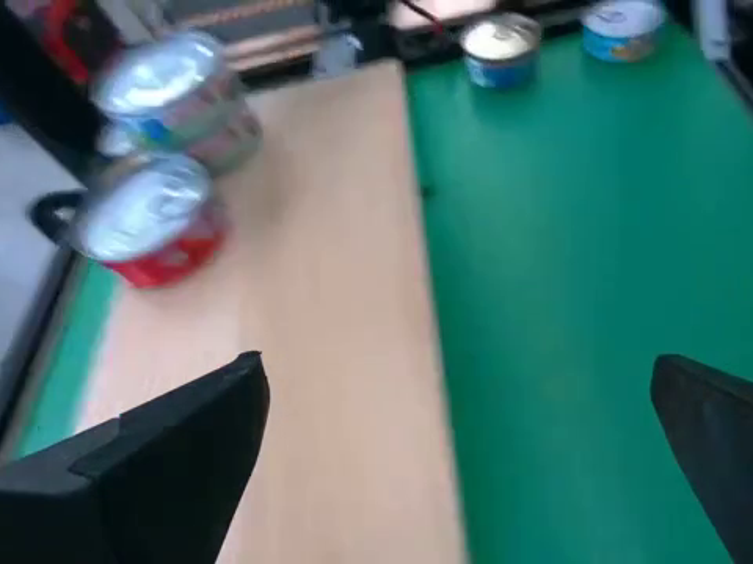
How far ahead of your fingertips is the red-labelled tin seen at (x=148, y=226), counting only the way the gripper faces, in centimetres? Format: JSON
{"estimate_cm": 18.8}

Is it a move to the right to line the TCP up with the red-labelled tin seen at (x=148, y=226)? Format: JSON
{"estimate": false}

